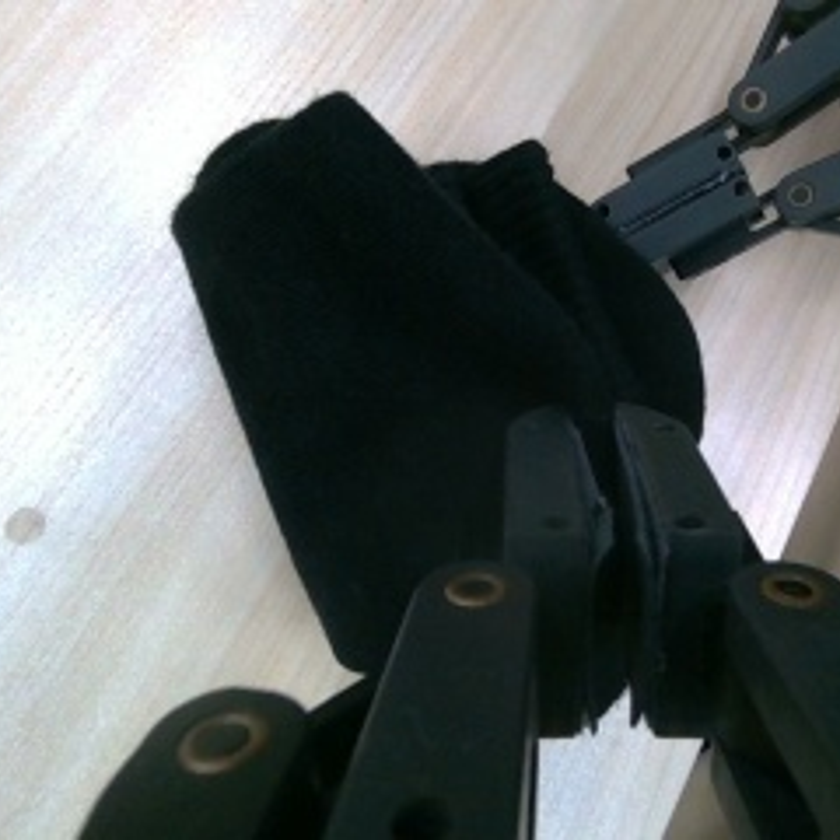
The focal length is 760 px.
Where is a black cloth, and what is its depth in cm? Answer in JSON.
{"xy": [428, 299], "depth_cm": 12.0}
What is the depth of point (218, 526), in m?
0.15
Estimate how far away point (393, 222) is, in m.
0.12
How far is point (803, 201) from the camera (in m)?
0.15
